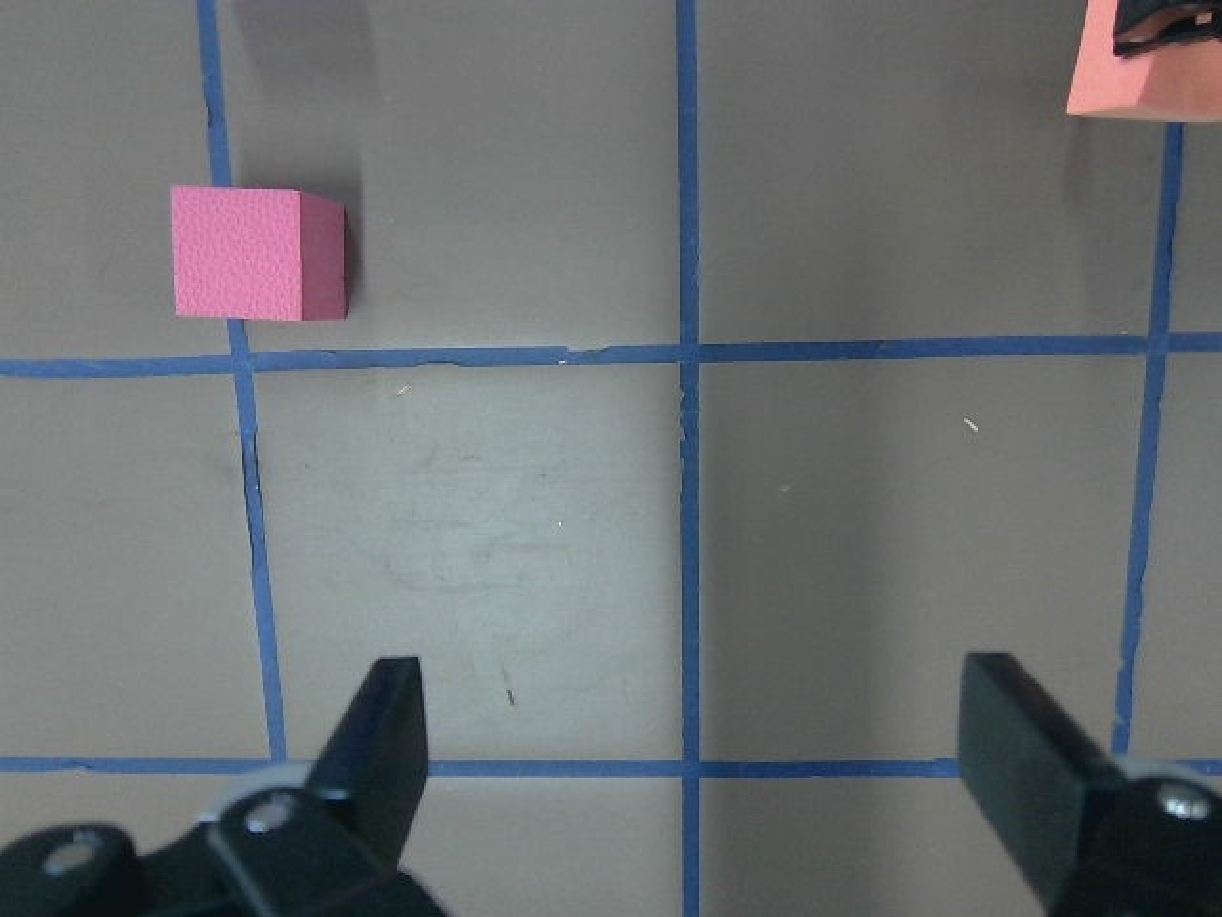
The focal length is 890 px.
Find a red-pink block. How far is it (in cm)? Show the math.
Location: (256, 249)
Endpoints: (174, 254), (342, 254)
Apparent size = 342 − 174 = 168 px
Actual size ≈ 7.7 cm
Depth = focal length × actual size / apparent size = 890 × 7.7 / 168 = 40.8 cm
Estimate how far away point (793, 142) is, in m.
0.446
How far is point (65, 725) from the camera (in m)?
0.522
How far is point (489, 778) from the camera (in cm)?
51.7
